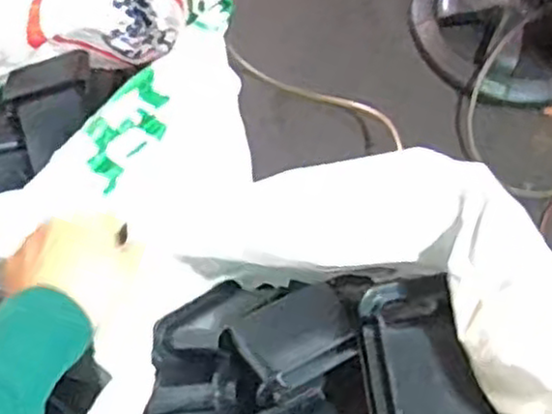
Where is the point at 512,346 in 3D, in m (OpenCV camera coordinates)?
(0.168, 0.099, 0.509)

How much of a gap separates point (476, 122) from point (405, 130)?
127 millimetres

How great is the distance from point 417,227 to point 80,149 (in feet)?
0.933

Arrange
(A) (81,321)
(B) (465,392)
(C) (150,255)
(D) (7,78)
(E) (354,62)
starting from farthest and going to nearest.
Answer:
(E) (354,62) → (D) (7,78) → (C) (150,255) → (B) (465,392) → (A) (81,321)

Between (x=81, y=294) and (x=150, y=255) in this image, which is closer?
(x=81, y=294)

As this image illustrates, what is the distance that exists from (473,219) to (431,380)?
132 millimetres

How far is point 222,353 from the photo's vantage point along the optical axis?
61.5 cm

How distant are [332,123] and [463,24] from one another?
35.6 centimetres

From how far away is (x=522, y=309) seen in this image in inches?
20.20

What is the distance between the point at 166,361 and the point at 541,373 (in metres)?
0.325

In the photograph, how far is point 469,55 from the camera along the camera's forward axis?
4.502ft

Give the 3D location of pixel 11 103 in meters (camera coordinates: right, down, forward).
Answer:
(-0.322, -0.125, 0.903)

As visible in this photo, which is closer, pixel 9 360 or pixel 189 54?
pixel 9 360

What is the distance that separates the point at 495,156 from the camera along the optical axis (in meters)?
1.282

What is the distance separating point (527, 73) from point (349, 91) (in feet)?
1.098

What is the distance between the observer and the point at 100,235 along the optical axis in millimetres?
499

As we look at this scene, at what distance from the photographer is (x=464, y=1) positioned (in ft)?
4.654

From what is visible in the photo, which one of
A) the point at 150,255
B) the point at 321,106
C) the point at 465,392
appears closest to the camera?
the point at 465,392

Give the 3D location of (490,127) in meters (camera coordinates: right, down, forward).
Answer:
(0.387, -0.143, 1.314)

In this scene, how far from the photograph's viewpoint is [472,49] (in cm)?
137.4

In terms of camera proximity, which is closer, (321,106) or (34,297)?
(34,297)

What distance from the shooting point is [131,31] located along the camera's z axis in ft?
2.811

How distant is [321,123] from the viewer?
1.276 meters
